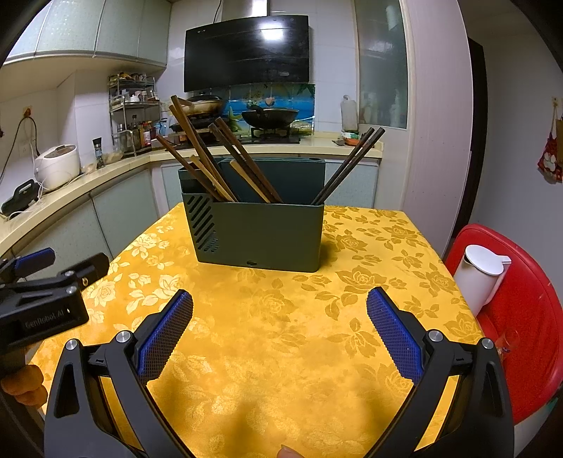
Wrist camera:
How distant is the surface at 260,348 from the surface at 422,244?
~0.384 m
Find the distance between the surface at 260,348 and the camera.
~0.219 m
Measure the surface at 369,143 to the surface at 314,390, straight line.
~0.284 m
More than 0.2 m between the camera and the surface at 422,244?
yes
How far away from the viewer does the surface at 127,190 sit?
~0.852 m
